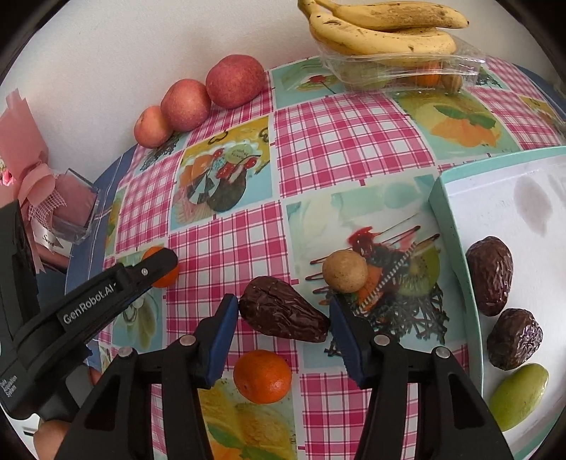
Q1. distance from camera to the point at column 455, row 254?
A1. Its depth is about 91 millimetres.

Q2. Pick the nearer of the point at column 379, row 379 and the point at column 281, row 158.
A2. The nearer one is the point at column 379, row 379.

Q3. Q: distance between the point at column 316, row 253 and the point at column 379, row 379?
A3. It comes to 95 millimetres.

Q4. What's the distance to the point at column 316, row 253 from the camera position?
A4. It's about 141 millimetres away.

Q5. what is distance between the point at column 323, row 290 and the point at column 362, row 117
A5. It's about 151 millimetres.

